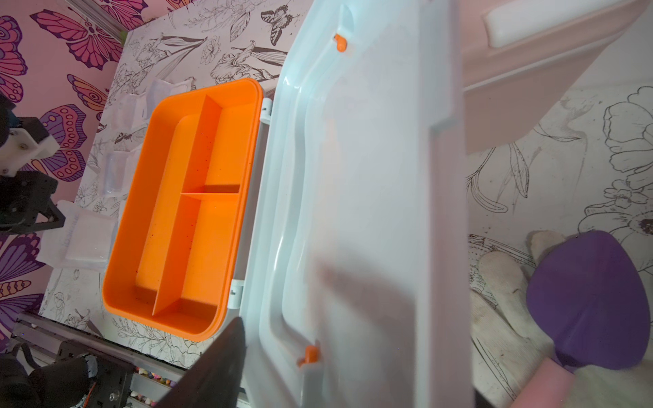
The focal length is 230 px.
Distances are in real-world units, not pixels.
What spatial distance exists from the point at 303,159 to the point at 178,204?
13.4cm

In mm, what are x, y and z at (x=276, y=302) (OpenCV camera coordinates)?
(-30, 65, 156)

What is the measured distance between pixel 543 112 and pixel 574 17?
9.8cm

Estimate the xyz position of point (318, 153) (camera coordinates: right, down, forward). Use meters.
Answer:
(-0.001, -0.030, 0.158)

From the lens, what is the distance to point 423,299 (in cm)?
5.9

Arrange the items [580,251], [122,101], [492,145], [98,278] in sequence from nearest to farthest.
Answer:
[580,251]
[492,145]
[98,278]
[122,101]

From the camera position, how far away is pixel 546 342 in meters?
0.19

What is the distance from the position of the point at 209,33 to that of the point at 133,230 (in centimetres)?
45.4

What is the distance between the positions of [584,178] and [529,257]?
85 millimetres

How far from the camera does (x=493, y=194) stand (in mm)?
236

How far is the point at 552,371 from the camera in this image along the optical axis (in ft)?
0.57

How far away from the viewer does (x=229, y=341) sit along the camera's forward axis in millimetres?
81

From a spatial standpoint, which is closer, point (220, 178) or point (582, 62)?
point (582, 62)

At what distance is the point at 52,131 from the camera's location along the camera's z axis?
56.4 centimetres

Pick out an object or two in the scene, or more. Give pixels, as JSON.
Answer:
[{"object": "light blue lid", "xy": [353, 211]}]

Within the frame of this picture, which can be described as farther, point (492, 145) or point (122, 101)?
point (122, 101)

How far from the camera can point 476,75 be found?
0.14 meters

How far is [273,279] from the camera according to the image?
159mm
